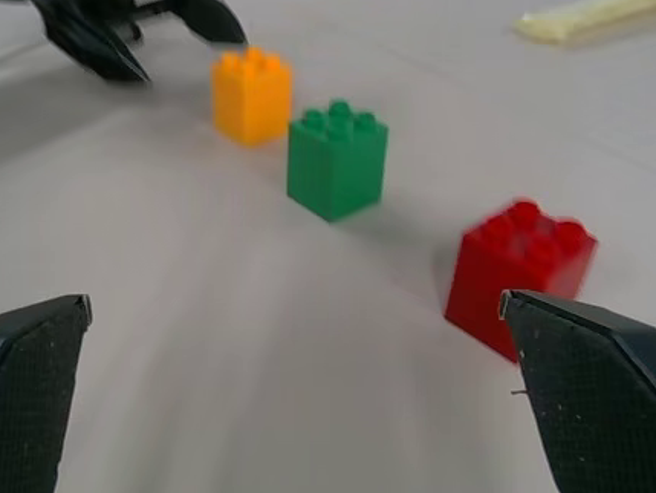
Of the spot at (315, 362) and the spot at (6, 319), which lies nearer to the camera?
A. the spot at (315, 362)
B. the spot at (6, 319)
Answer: B
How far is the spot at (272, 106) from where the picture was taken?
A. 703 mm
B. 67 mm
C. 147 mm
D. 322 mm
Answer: D
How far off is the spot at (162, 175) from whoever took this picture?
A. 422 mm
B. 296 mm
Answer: B
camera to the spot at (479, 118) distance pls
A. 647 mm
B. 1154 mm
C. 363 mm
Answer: C
